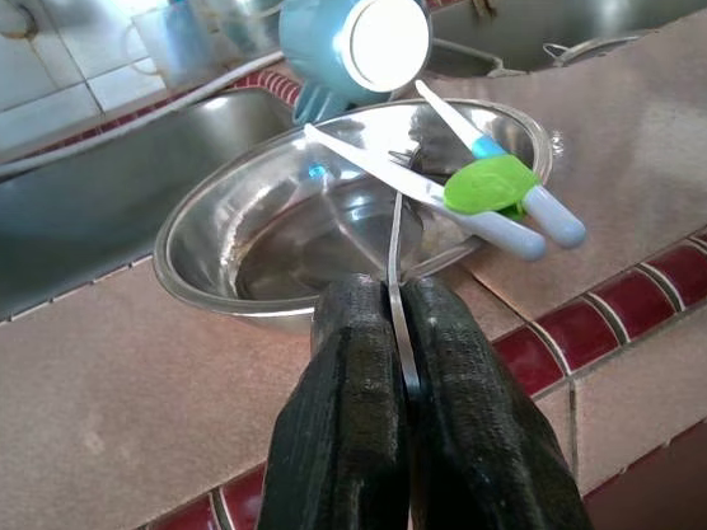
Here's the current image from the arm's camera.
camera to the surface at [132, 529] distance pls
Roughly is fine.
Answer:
13 centimetres from the camera.
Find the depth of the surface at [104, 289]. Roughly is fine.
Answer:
Roughly 23 centimetres.
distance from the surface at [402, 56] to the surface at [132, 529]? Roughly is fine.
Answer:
It's about 27 centimetres.
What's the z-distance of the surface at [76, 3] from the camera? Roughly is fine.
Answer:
It's about 51 centimetres away.
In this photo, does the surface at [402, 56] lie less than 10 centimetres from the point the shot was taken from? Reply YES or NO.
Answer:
NO.
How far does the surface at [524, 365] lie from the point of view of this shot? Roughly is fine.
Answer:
That's 14 centimetres.
